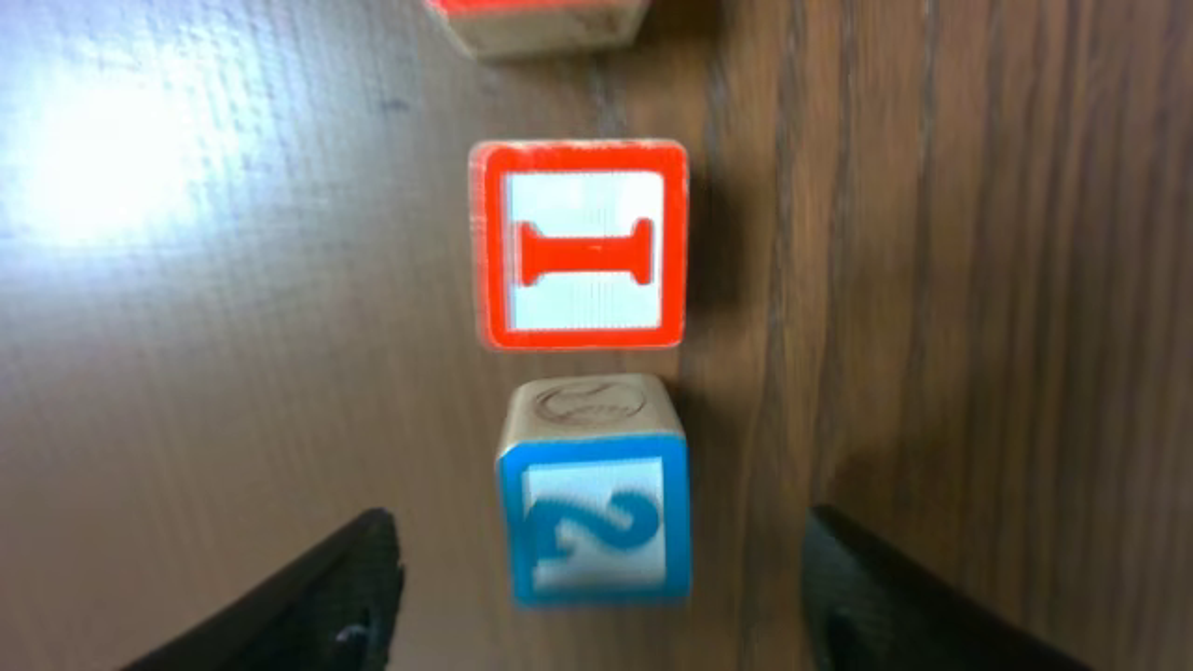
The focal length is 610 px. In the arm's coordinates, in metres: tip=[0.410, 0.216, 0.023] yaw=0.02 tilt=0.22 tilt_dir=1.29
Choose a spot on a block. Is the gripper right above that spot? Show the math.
Block: at (593, 446)
Where the gripper would land: (588, 545)
Gap right in the picture ≈ 0.001 m
Gap up in the picture ≈ 0.016 m
Picture right, in the arm's axes = (cos(yaw), sin(yaw)) = (cos(0.02), sin(0.02)) = (1.000, 0.020)
Picture up, in the arm's axes = (-sin(yaw), cos(yaw)) = (-0.020, 1.000)
Move = gap right × picture right + gap up × picture up = 0.001 × (1.000, 0.020) + 0.016 × (-0.020, 1.000) = (0.001, 0.016) m
New position = tip + move = (0.410, 0.216) + (0.001, 0.016) = (0.411, 0.232) m
Distance to move = √(0.001² + 0.016²) = 0.016 m
Lined up (within 0.02 m)? 0.016 < 0.02, so yes
